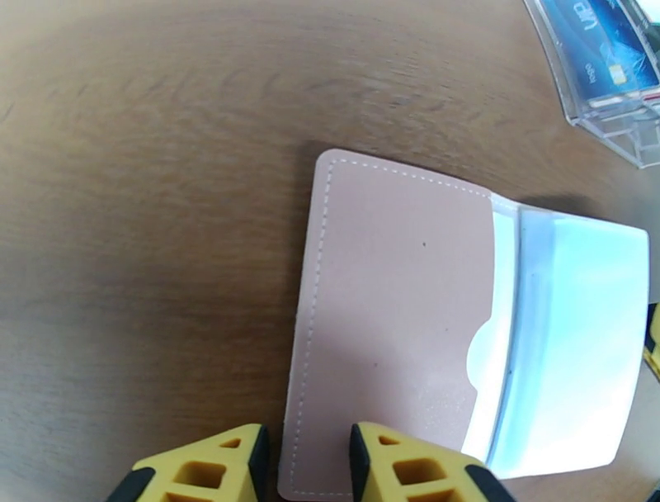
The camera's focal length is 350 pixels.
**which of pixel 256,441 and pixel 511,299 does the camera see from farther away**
pixel 511,299

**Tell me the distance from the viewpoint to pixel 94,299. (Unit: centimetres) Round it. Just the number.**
8

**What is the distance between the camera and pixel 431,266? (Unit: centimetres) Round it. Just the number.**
10

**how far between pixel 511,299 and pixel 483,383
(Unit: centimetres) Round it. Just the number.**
3

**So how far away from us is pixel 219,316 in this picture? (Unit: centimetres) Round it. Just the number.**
9

